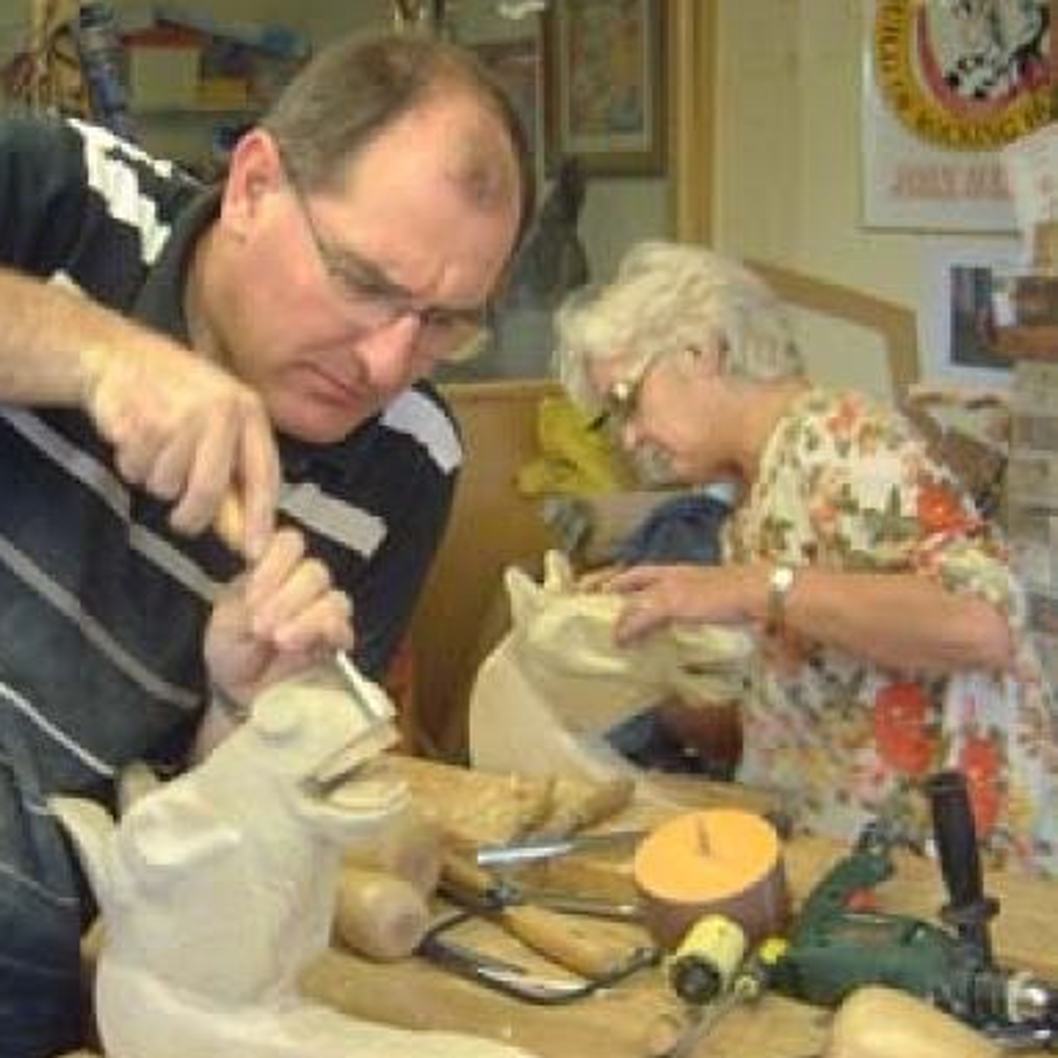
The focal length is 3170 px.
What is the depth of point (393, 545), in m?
2.385
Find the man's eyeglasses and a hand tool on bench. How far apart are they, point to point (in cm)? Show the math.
Man's eyeglasses: pixel (388, 296), depth ≈ 215.7 cm
Hand tool on bench: pixel (542, 926), depth ≈ 238.7 cm
Offset in the image plane ≈ 46.7 cm
Depth offset = 238.7 − 215.7 = 23.0 cm
Total distance = √(offset in the image plane² + depth offset²) = √(46.7² + 23.0²) = 52.1 cm
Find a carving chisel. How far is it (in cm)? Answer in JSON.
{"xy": [338, 658], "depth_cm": 201.4}
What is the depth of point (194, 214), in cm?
223.9
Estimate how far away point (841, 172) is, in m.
5.017
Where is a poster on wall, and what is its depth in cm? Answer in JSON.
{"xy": [951, 4], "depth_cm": 468.2}
